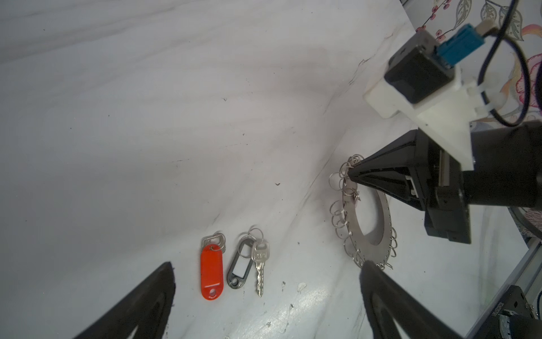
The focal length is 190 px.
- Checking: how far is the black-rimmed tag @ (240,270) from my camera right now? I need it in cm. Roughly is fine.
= 21
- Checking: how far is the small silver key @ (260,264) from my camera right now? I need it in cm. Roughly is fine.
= 22
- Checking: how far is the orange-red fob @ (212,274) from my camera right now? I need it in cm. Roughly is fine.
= 19
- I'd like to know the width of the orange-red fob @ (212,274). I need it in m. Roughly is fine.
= 0.02
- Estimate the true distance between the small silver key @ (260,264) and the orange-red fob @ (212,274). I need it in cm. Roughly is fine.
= 5
